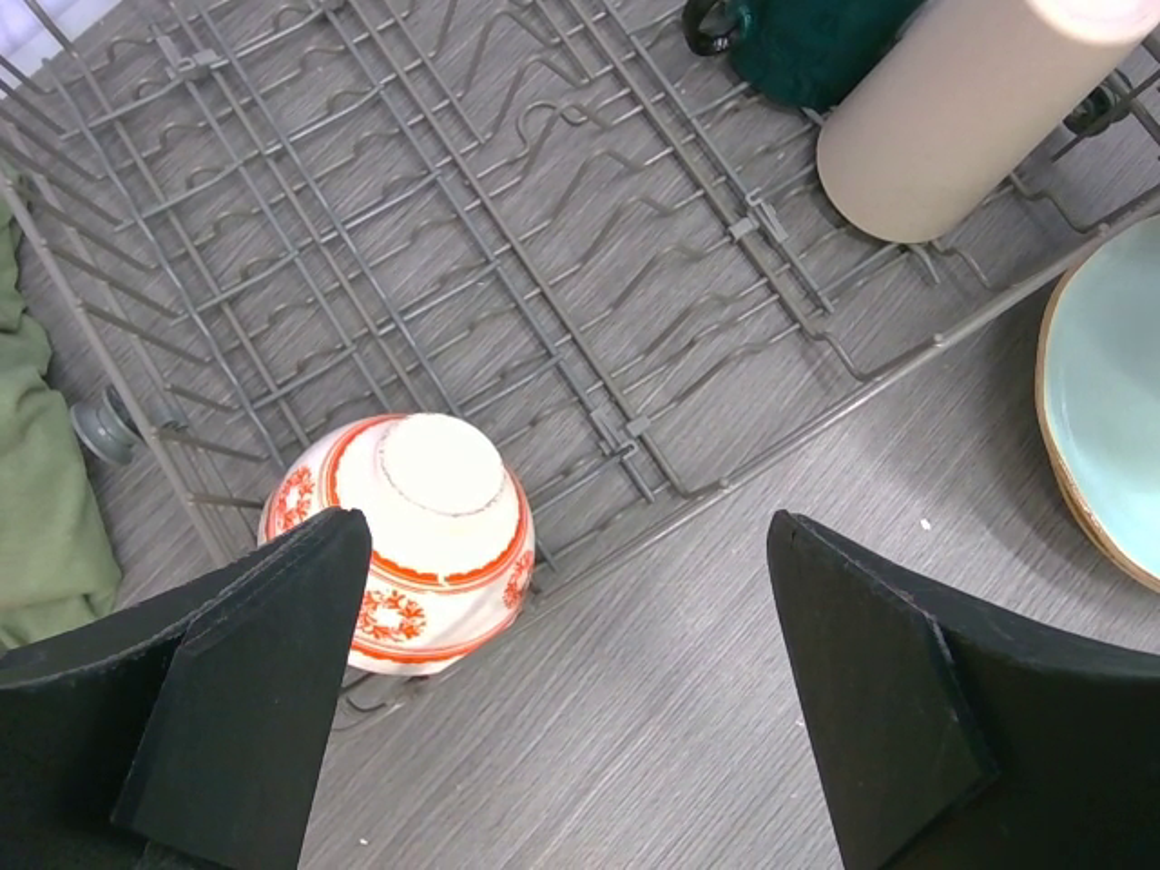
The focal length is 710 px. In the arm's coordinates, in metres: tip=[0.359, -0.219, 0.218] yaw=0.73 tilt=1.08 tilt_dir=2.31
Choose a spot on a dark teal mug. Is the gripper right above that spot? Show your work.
Dark teal mug: pixel (803, 53)
Spot straight below the gripper: (577, 561)
Gap right in the image ≈ 0.111 m
Gap up in the image ≈ 0.242 m
Image right, in the arm's axes = (cos(yaw), sin(yaw)) = (cos(0.73), sin(0.73)) = (0.745, 0.667)
Image up, in the arm's axes = (-sin(yaw), cos(yaw)) = (-0.667, 0.745)
Move = gap right × image right + gap up × image up = 0.111 × (0.745, 0.667) + 0.242 × (-0.667, 0.745) = (-0.079, 0.254) m
Target = tip + move = (0.359, -0.219) + (-0.079, 0.254) = (0.280, 0.035) m
Distance to move = √((-0.079)² + 0.254²) = 0.266 m
Lined up (within 0.02 m)? 0.266 ≥ 0.02, so no
